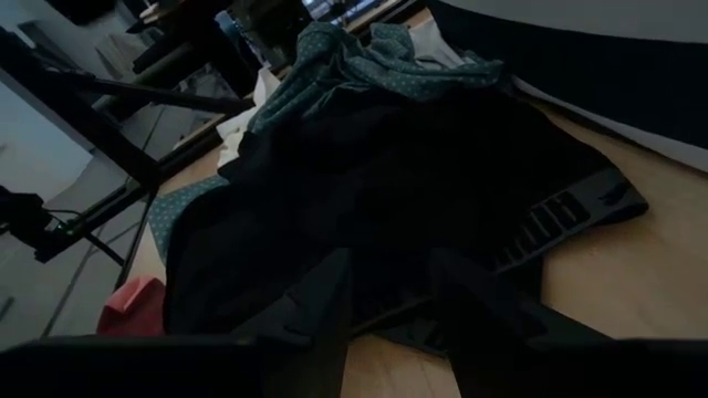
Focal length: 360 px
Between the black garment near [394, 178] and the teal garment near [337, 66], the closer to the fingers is the black garment.
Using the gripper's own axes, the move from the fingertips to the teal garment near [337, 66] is 0.031 m to the left, 0.056 m up and 0.326 m forward.
